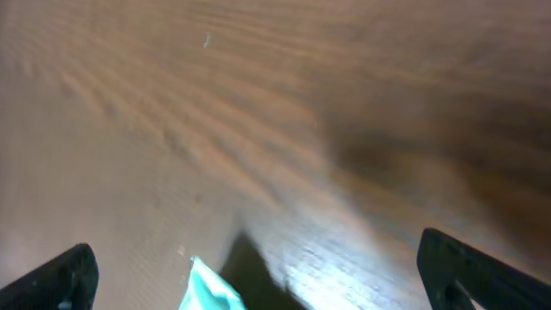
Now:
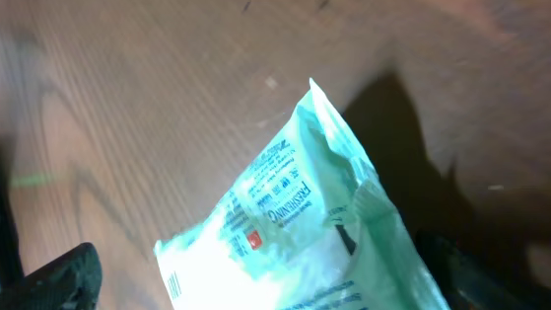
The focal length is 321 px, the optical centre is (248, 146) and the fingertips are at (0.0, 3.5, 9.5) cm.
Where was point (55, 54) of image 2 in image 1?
[16, 249]
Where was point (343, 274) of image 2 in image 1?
out of view
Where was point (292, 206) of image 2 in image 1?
out of view
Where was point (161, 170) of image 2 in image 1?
out of view
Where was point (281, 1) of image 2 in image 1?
[174, 198]
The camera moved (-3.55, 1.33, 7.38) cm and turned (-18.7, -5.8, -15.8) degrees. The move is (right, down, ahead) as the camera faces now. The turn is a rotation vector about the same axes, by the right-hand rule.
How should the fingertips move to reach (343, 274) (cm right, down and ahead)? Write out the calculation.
Same point in image 1: out of view, so can't triangulate
Estimated depth ≈ 8.3 cm
Right of the camera = (x - centre x) · depth / focal length = (343 - 248) · 8.3 / 321 = 2.5 cm
Down from the camera = (y - centre y) · depth / focal length = (274 - 146) · 8.3 / 321 = 3.3 cm
From the fingertips = (right, down, depth) - fingertips = (2.5, 3.3, 8.3) - (0.0, 3.5, 9.5) = (2.5, -0.2, -1.2) cm
Is that point where the fingertips would close? maybe
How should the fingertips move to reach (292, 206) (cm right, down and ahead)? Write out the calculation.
Same point in image 1: out of view, so can't triangulate
Estimated depth ≈ 9.5 cm
Right of the camera = (x - centre x) · depth / focal length = (292 - 248) · 9.5 / 321 = 1.3 cm
Down from the camera = (y - centre y) · depth / focal length = (206 - 146) · 9.5 / 321 = 1.8 cm
From the fingertips = (right, down, depth) - fingertips = (1.3, 1.8, 9.5) - (0.0, 3.5, 9.5) = (1.3, -1.7, 0.0) cm
Is that point where the fingertips would close? maybe
